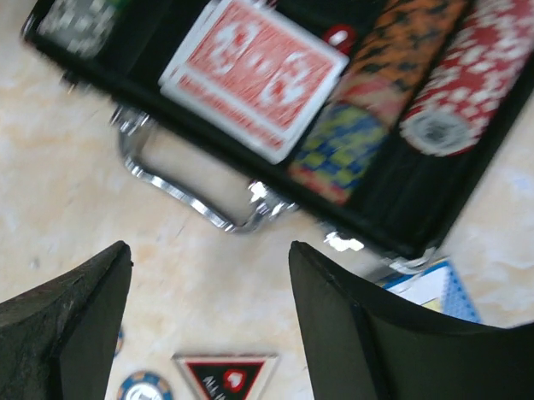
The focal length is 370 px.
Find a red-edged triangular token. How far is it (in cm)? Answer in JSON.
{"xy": [227, 378], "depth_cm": 24.7}
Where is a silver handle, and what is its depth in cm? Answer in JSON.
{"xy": [134, 122], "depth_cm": 23.4}
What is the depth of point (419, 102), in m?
0.21
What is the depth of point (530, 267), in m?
0.23
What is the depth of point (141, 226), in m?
0.26
